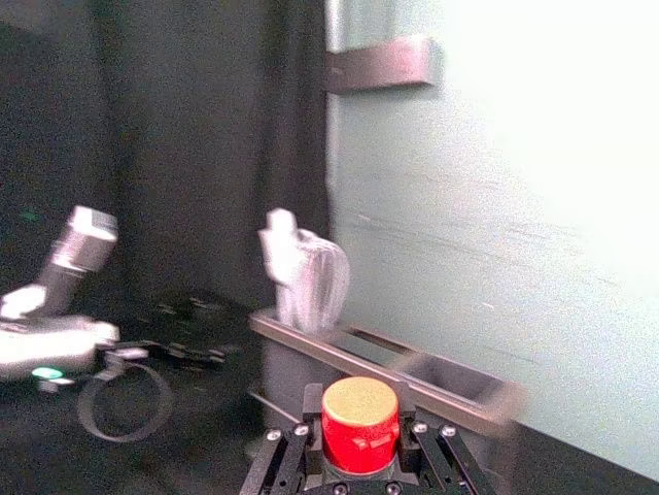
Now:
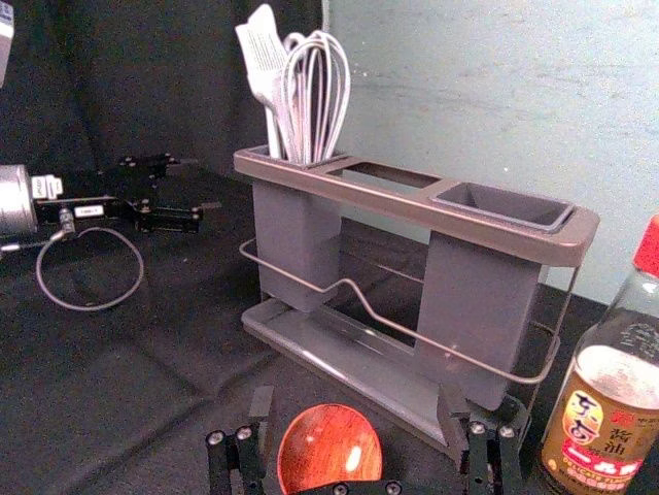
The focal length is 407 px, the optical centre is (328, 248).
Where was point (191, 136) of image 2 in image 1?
[210, 265]
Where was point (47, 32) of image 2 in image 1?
[106, 186]
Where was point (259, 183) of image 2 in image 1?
[272, 342]
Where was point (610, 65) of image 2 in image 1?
[566, 227]
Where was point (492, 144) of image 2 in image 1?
[476, 283]
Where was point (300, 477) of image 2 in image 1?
out of view
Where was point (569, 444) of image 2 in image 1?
out of view
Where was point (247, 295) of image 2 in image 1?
[254, 427]
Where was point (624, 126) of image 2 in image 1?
[585, 276]
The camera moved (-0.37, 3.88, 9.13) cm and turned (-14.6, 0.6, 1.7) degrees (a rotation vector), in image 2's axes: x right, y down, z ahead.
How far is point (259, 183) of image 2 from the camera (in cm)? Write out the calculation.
Match in image 1: (272, 342)
Lens distortion: small
Without the rotation = (272, 342) rotated by (14.6, -0.6, -1.7) degrees = (270, 238)
Parallax in y = 238 - 183 = 55 px
Pixels from centre = 238 - 248 = -10 px
Depth = (focal length * move down - pixels from centre * move ahead) / parallax = (407 * 3.88 - (-10) * 9.13) / 55 = (1579.16 - (-91.3)) / 55 = 1670.46 / 55 = 30.4 cm
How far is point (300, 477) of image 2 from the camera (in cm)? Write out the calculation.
Match in image 1: out of view, so can't triangulate
Depth by eye: about 23.4 cm
